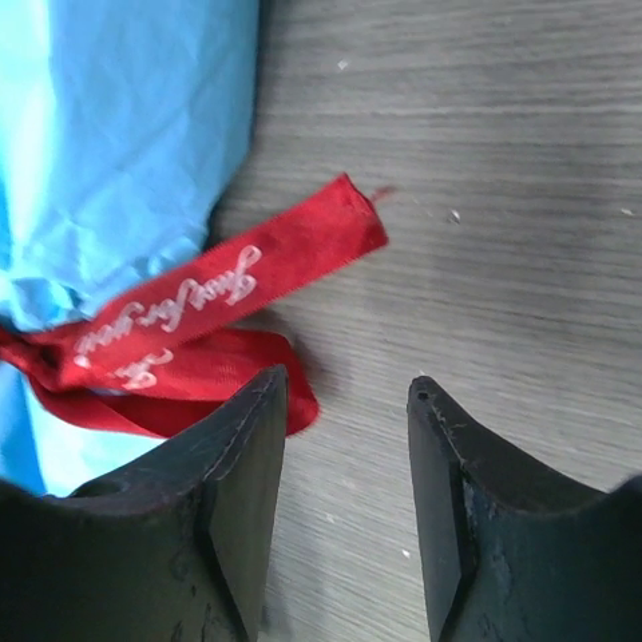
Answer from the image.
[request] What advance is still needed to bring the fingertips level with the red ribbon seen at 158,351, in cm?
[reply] Around 3 cm
